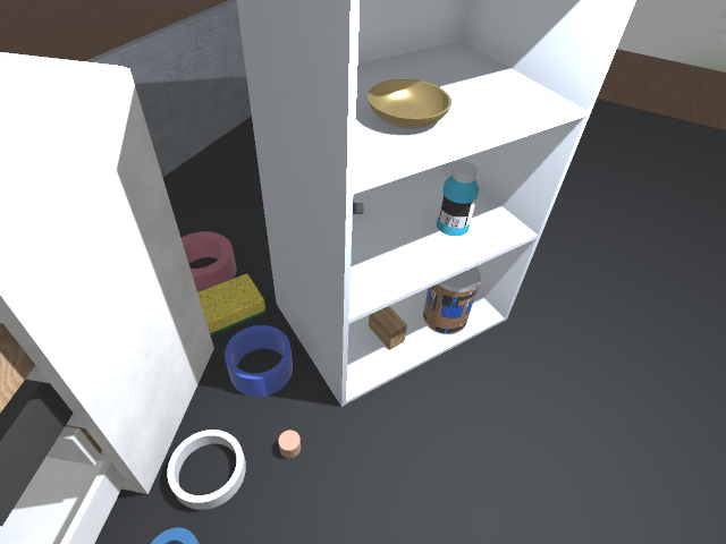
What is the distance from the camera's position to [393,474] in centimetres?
63.9

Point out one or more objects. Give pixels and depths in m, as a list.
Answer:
- bowl (408, 102): 0.538 m
- sponge (230, 304): 0.783 m
- can (452, 302): 0.733 m

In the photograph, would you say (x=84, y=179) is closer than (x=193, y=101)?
Yes

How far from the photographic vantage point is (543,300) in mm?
863

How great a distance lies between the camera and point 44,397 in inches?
17.26

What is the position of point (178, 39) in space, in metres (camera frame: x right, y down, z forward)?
(-0.490, -0.620, 1.299)

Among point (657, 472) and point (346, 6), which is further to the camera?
point (657, 472)

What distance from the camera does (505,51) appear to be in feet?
2.043

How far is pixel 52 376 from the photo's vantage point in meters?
0.417

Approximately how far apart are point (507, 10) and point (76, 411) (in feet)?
2.135

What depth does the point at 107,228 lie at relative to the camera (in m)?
0.449

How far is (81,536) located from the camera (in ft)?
1.725

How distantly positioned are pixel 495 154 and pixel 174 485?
2.003 feet

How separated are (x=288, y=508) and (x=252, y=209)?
0.598m

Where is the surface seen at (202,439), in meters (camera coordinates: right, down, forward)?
(-0.211, 0.220, 0.643)

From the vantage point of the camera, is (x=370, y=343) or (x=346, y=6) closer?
(x=346, y=6)

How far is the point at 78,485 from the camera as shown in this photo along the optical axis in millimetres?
594

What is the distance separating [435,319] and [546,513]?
0.996 ft
